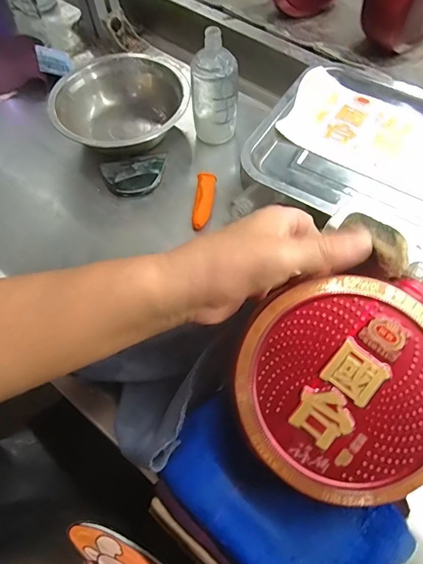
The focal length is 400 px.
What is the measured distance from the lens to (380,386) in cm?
23.0

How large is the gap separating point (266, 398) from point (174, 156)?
0.34 metres

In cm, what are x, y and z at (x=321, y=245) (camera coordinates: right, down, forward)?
(6.3, -2.1, 23.2)

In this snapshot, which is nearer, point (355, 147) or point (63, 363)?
point (63, 363)

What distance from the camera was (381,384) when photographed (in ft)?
0.75

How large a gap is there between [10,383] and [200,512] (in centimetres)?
14.6

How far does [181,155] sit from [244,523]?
0.39 metres

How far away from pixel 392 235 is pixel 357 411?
0.12 meters

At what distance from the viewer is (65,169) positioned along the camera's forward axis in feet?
1.69

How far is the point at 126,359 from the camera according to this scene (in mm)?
320

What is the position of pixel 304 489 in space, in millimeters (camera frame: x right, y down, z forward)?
(54, 120, 231)

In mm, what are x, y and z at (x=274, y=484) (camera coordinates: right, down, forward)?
(42, 135, 267)

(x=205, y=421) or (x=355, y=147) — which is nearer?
(x=205, y=421)

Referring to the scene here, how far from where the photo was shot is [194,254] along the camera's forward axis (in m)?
0.23

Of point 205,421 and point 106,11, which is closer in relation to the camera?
point 205,421

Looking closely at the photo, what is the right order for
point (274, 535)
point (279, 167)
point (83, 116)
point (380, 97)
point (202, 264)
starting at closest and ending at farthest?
1. point (202, 264)
2. point (274, 535)
3. point (279, 167)
4. point (380, 97)
5. point (83, 116)

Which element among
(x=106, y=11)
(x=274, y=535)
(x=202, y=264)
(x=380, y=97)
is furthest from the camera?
(x=106, y=11)

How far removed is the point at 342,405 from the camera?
0.23 m

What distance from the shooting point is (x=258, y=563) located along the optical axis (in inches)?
9.67

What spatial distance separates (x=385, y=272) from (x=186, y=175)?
279 millimetres

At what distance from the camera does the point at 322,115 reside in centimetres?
44.0

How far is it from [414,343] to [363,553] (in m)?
0.14

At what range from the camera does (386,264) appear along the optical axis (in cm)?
27.1
